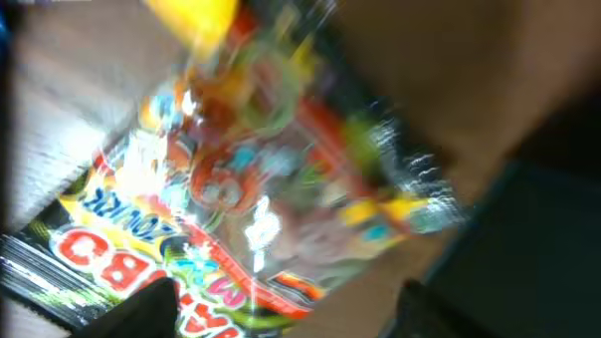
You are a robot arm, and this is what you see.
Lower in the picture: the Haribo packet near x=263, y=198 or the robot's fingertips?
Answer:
the robot's fingertips
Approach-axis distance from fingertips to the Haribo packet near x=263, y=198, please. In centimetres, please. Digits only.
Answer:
3.0
